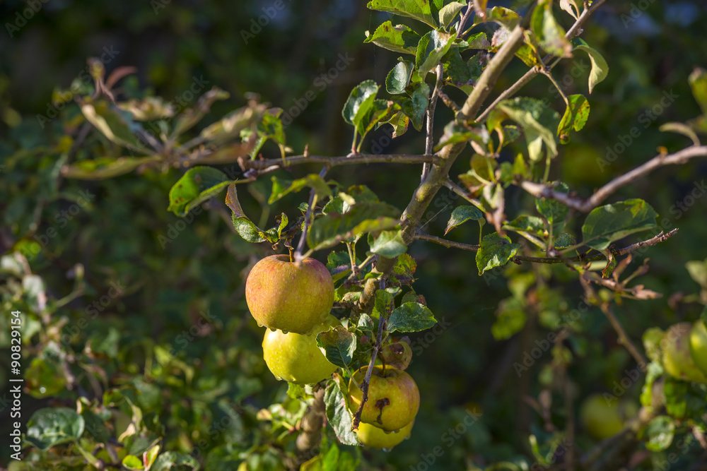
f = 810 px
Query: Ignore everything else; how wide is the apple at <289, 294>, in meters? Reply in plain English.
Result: For the apple at <289, 294>, the width is 0.08 m.
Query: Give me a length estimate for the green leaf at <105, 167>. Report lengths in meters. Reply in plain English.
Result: The true length of the green leaf at <105, 167>, not its pixel size, is 0.07 m.
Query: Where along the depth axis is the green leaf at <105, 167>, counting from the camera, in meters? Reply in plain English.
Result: In camera coordinates, the green leaf at <105, 167> has a depth of 0.57 m.
